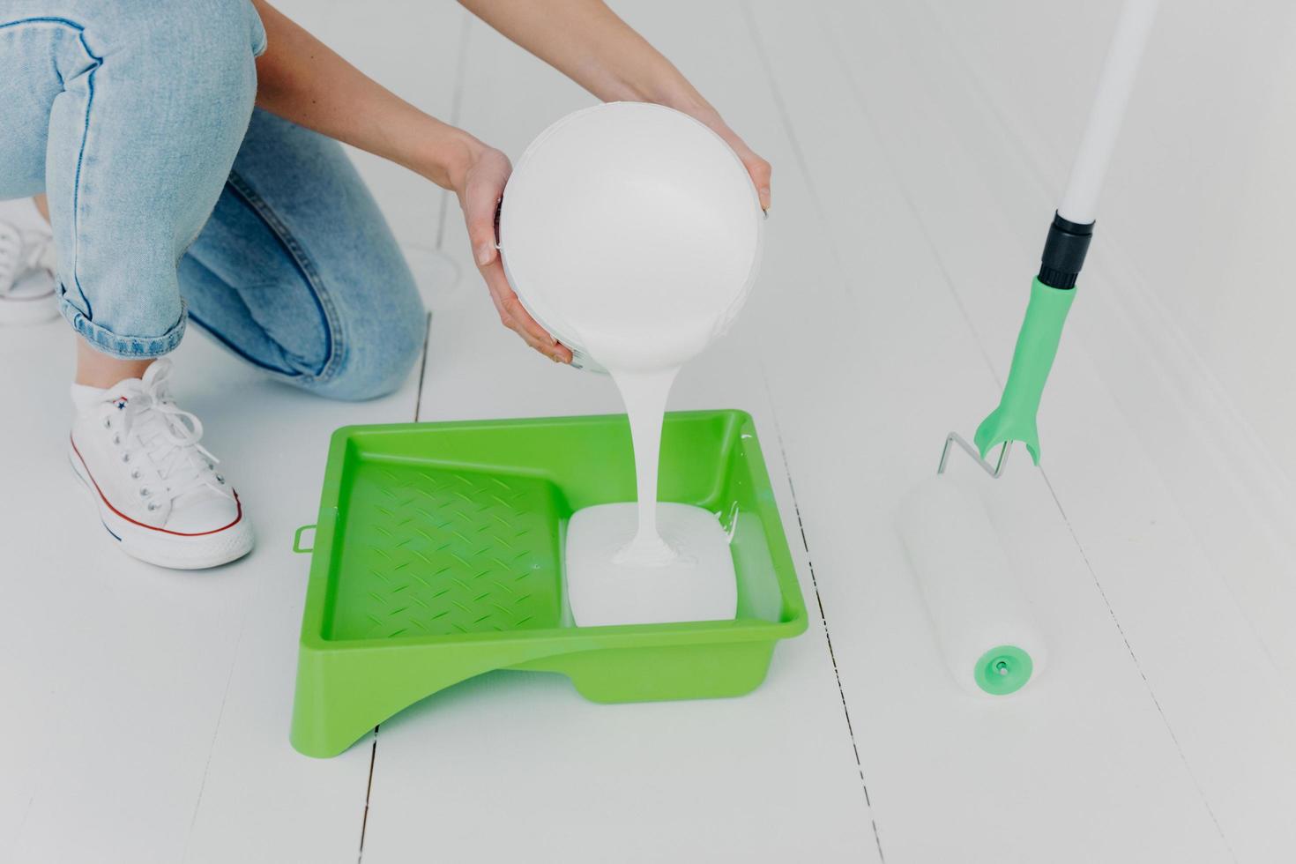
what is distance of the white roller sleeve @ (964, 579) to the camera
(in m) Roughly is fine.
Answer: 1.4
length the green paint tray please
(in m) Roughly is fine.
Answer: 0.3
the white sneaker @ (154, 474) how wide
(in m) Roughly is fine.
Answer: 0.1
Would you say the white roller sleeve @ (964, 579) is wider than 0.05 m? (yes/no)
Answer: Yes.
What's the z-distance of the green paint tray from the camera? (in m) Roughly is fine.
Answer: 1.5
